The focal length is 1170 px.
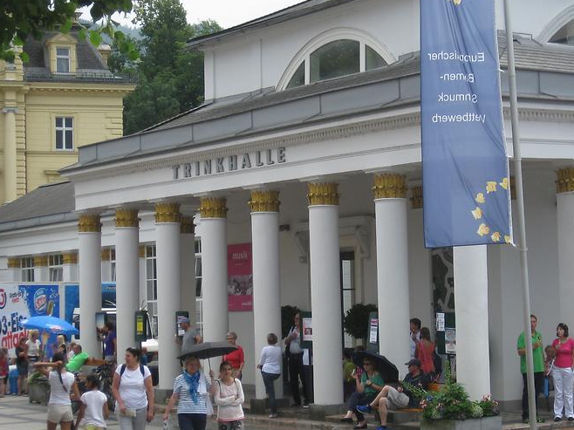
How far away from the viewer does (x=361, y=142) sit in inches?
820

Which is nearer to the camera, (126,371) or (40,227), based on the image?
(126,371)

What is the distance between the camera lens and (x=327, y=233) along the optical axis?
71.9 feet

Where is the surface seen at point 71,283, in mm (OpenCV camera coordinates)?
(-6665, 2139, 36575)

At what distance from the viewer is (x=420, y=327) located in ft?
71.1

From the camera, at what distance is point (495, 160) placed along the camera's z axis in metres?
13.7

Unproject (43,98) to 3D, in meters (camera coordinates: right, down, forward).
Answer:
(-13.02, -6.20, 63.17)

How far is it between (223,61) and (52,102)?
115 feet

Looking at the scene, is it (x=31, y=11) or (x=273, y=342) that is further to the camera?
(x=273, y=342)

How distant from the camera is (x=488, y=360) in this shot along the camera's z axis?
64.9 feet

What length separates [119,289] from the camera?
28.0m

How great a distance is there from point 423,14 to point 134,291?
15094mm

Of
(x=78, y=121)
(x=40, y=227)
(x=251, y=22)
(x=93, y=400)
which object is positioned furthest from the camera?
(x=78, y=121)

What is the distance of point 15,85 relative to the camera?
6162cm

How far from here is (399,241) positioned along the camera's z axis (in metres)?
20.4

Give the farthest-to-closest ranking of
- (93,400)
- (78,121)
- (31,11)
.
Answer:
(78,121), (93,400), (31,11)

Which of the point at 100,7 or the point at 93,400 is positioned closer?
the point at 100,7

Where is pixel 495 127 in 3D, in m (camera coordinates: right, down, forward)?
(2.46, -1.03, 13.73)

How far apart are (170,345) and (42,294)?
10136mm

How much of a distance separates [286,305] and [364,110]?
27.7ft

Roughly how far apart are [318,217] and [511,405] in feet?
16.4

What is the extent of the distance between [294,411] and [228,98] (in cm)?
955

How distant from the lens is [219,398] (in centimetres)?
1653
